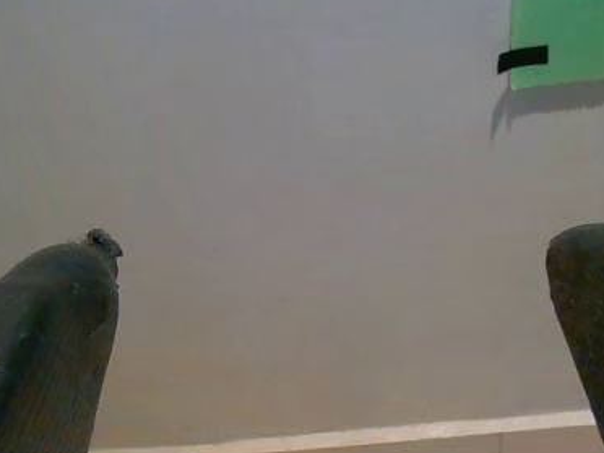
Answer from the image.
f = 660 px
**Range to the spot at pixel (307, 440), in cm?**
Roughly 88.0 centimeters.

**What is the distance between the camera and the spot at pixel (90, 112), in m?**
Roughly 0.587 meters.

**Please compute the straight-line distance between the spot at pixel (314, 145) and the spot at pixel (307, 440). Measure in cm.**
Roughly 44.4 centimeters.

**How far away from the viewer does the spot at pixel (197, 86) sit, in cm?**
Roughly 57.2 centimeters.

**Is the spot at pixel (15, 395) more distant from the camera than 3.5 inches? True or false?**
False.

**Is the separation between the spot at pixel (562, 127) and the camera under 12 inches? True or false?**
False.

